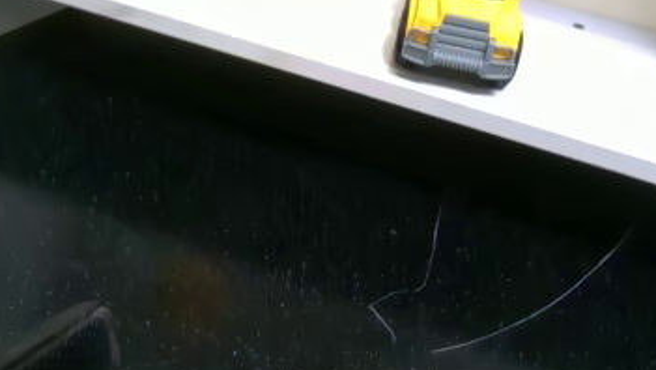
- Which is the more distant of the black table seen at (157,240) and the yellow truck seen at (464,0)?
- the black table
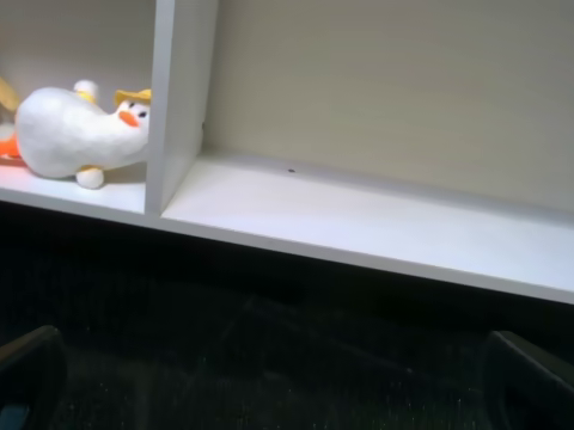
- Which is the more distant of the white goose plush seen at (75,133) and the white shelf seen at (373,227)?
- the white shelf
